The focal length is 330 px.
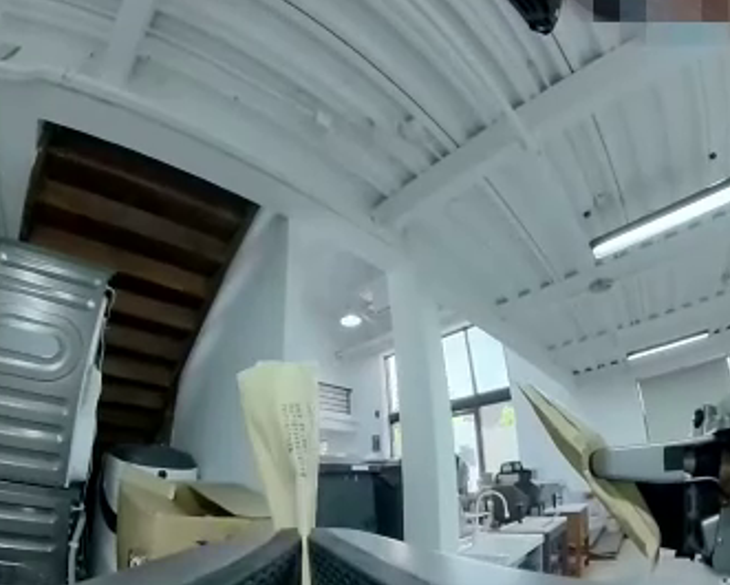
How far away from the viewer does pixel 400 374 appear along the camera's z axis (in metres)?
2.05

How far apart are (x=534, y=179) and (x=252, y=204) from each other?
178.4 centimetres

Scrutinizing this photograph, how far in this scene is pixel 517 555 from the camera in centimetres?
148.0

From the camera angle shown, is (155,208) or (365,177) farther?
(365,177)

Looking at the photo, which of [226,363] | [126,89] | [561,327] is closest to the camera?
[126,89]

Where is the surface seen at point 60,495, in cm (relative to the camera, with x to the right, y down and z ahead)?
(-92.5, 59.0, 62.3)

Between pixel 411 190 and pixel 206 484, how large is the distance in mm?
1968

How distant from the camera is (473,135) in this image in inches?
74.20

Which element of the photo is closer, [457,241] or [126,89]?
[126,89]

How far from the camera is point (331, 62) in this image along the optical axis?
1457 millimetres

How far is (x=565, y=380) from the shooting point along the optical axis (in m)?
5.44

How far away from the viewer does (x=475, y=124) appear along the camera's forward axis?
1834mm

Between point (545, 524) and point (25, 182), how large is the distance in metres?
4.29

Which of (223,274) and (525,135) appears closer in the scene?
(525,135)

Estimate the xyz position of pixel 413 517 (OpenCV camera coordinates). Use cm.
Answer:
(31.8, 120.7, 158.0)

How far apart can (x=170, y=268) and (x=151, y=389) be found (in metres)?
1.07

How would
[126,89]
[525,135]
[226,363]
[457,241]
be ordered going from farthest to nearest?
1. [457,241]
2. [226,363]
3. [525,135]
4. [126,89]

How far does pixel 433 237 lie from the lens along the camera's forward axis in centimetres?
261.0

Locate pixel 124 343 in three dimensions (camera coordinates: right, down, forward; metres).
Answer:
(-1.607, 0.281, 1.861)

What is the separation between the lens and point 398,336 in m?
2.18

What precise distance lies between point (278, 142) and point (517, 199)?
1.60 meters

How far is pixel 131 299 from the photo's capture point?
180.9 cm

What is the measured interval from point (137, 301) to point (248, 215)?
35.66 inches
